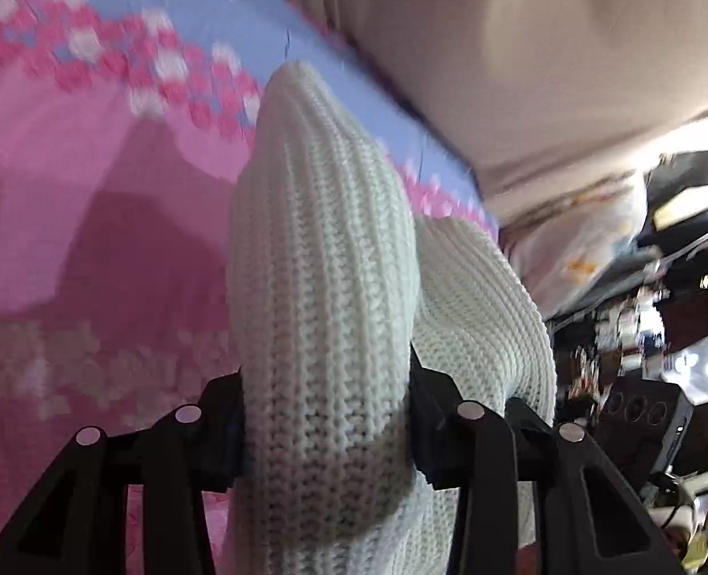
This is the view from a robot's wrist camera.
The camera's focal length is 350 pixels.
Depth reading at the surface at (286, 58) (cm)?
38.0 cm.
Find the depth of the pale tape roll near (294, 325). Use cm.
This photo doesn't show any pale tape roll.
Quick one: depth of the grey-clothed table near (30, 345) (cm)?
I don't see a grey-clothed table.
